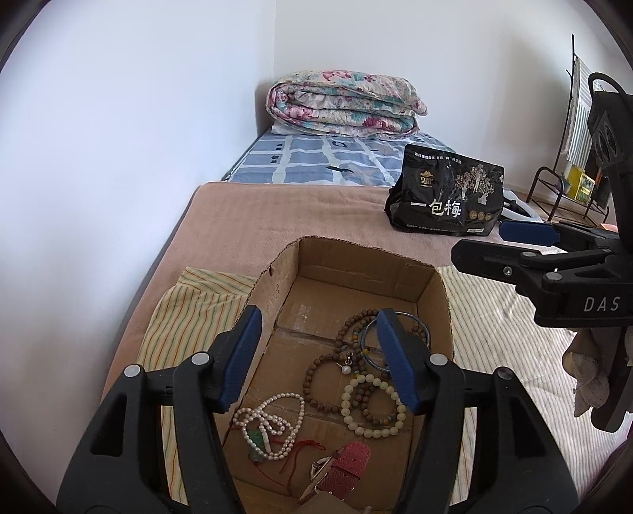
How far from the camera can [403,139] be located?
107.1cm

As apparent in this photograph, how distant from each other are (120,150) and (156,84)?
134 millimetres

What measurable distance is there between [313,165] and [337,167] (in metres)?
0.07

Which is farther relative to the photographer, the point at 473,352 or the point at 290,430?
the point at 473,352

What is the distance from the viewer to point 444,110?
4.386 ft

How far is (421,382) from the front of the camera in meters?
0.07

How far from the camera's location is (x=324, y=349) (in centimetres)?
22.7

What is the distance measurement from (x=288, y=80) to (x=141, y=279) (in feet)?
3.07

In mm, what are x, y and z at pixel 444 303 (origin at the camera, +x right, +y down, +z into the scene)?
(123, 53, 211)

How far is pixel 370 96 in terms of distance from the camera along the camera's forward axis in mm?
904

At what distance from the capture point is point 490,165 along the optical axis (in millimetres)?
358

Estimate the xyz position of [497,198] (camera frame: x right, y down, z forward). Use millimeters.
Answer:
(357, -102, 380)

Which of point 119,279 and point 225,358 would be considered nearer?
point 225,358

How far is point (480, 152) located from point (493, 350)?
74.99 inches

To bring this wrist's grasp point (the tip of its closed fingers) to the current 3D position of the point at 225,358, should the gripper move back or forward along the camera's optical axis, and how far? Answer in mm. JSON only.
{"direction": "back", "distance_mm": 55}

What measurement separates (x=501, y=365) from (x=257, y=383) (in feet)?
0.91

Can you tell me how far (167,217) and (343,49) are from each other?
1.44 m

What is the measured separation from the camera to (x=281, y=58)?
3.714 ft

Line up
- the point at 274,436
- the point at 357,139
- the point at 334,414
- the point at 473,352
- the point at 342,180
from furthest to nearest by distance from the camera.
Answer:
the point at 357,139 → the point at 342,180 → the point at 473,352 → the point at 334,414 → the point at 274,436

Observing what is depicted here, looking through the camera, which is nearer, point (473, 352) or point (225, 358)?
point (225, 358)

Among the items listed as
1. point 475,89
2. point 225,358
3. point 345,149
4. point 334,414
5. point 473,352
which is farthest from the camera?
point 475,89

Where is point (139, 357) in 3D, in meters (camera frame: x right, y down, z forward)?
(-0.192, 0.115, 0.191)

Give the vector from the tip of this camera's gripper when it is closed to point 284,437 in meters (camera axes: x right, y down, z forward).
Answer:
(-0.027, 0.119, 0.025)

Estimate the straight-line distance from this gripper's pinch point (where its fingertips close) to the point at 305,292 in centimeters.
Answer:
15.1

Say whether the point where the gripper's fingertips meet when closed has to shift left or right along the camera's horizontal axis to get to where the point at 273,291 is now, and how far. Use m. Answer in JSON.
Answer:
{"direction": "left", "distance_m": 0.044}

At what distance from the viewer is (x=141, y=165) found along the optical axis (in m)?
0.27

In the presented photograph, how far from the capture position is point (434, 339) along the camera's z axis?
20.6 centimetres
